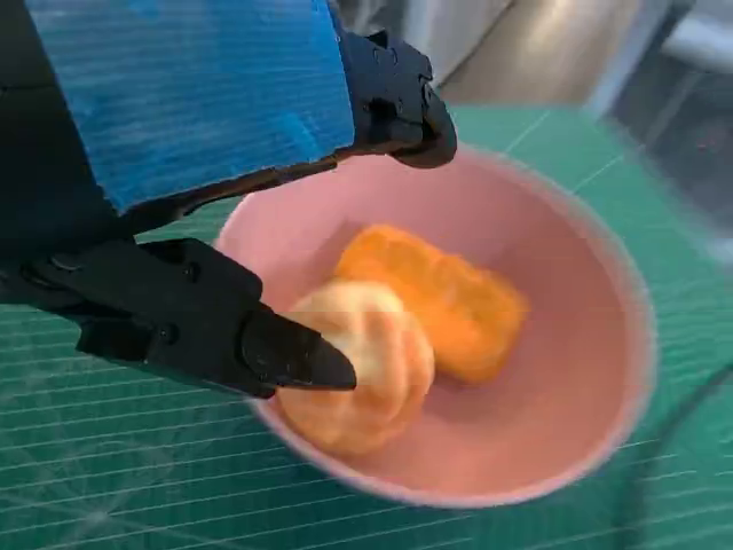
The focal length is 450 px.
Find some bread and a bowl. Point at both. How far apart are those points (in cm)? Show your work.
Bread: at (470, 312), depth ≈ 25.0 cm
Bowl: at (286, 232), depth ≈ 23.6 cm
Offset in the image plane ≈ 10.8 cm
Depth offset = 25.0 - 23.6 = 1.4 cm
Distance = sqrt(offset in the image plane^2 + depth offset^2) = sqrt(10.8^2 + 1.4^2) = 10.9 cm
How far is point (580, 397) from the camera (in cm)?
20.6
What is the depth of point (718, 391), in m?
0.299
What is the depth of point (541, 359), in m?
0.241
